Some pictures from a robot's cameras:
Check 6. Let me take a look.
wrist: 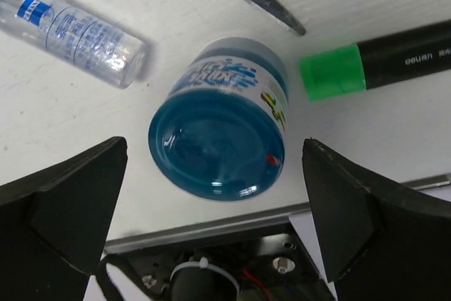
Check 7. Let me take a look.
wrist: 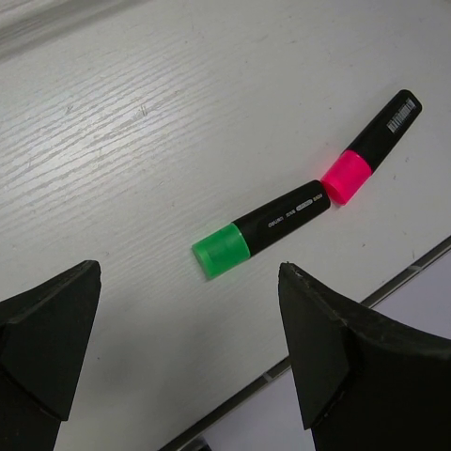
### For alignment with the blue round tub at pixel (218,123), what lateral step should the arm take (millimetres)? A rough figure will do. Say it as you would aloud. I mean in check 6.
right three millimetres

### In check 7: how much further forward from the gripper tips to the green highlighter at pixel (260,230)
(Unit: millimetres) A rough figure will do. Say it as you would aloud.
seventy-seven millimetres

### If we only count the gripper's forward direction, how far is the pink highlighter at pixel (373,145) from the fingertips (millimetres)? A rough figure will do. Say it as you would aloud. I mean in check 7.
one hundred thirty-eight millimetres

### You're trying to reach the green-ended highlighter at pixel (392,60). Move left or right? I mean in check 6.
right

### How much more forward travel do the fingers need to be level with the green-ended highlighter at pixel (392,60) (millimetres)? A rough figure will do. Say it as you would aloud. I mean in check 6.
forty-one millimetres

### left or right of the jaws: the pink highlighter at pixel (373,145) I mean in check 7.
right

